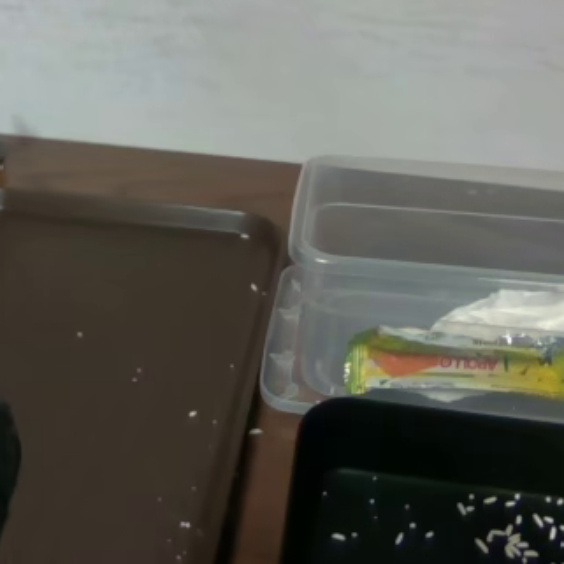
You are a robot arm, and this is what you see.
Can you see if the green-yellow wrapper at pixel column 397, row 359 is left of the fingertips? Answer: no
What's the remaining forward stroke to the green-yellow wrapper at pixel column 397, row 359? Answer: 184 millimeters
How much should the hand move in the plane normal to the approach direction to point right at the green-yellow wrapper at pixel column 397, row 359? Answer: right: 57 millimeters / down: 114 millimeters
